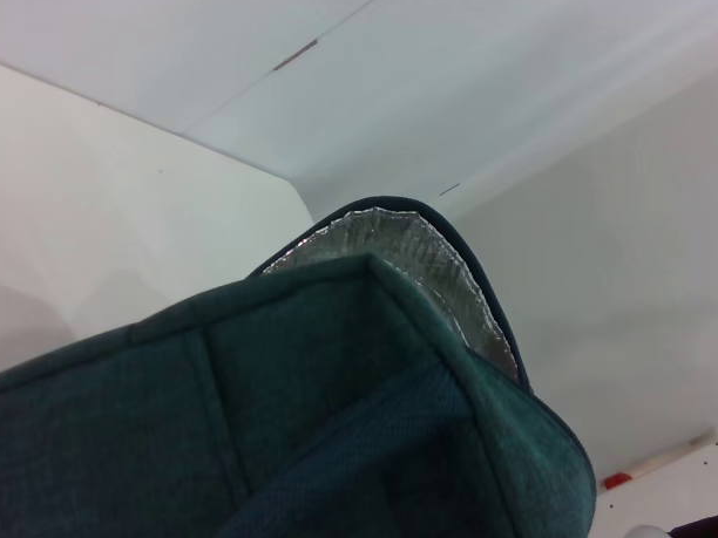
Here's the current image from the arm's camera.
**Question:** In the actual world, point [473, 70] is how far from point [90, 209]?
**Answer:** 48.5 centimeters.

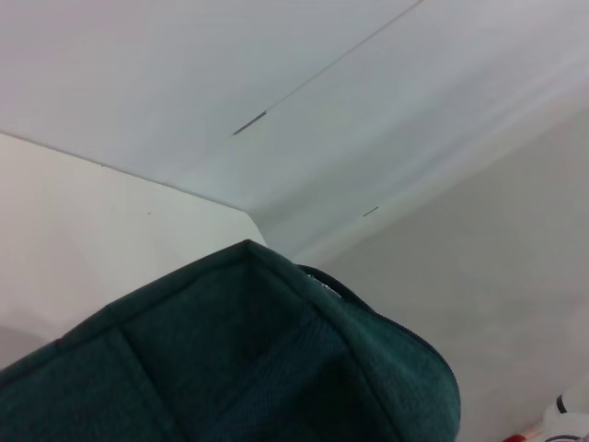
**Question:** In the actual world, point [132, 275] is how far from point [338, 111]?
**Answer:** 33.4 centimeters.

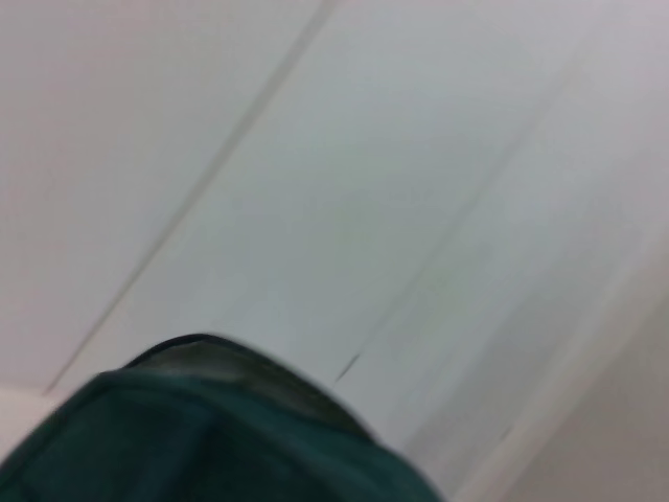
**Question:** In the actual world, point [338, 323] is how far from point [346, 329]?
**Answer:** 2.5 centimeters.

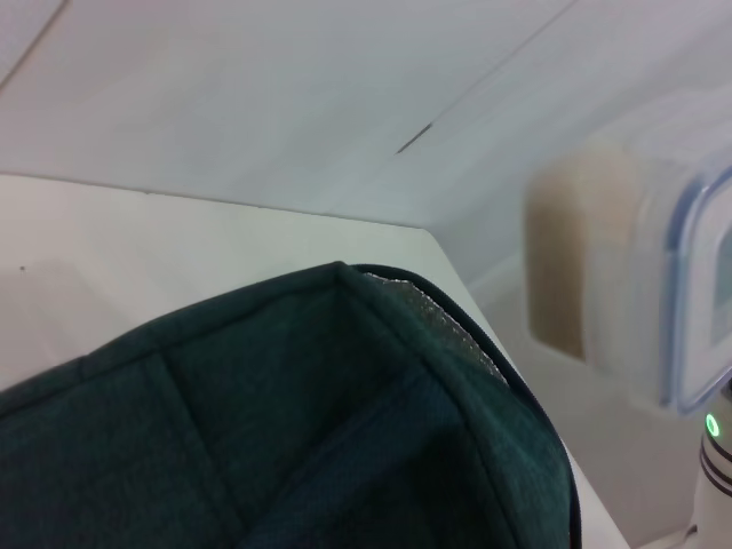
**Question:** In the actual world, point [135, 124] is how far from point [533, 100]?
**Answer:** 42.1 centimeters.

